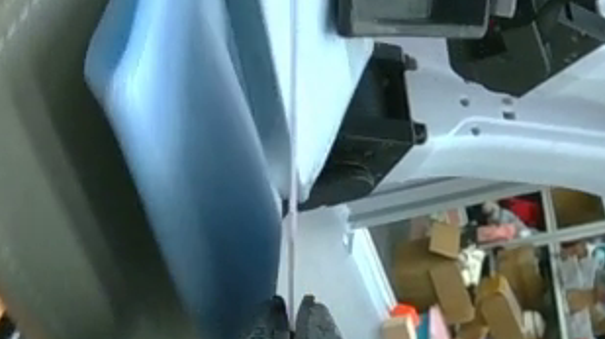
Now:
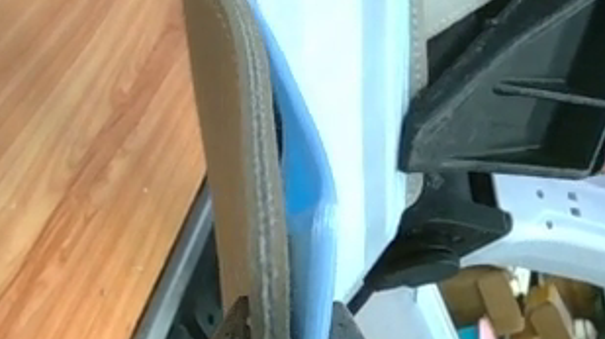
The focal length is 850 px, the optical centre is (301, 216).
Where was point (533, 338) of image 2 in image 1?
[483, 327]
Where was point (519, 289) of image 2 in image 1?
[471, 279]
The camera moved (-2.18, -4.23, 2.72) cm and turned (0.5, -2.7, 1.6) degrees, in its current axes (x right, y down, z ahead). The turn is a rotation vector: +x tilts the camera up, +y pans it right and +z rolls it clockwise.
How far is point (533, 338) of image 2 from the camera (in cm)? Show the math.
In image 1: (483, 327)
Lens distortion: small
Without the rotation = (483, 327) rotated by (-0.5, 2.7, -1.6) degrees = (529, 330)
Disparity in y = 330 - 338 = -8 px, too small to triangulate
Depth: about 422.7 cm
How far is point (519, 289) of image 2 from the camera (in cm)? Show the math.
In image 1: (471, 279)
Lens distortion: small
Without the rotation = (471, 279) rotated by (-0.5, 2.7, -1.6) degrees = (515, 282)
Disparity in y = 282 - 289 = -7 px, too small to triangulate
Depth: about 428.6 cm
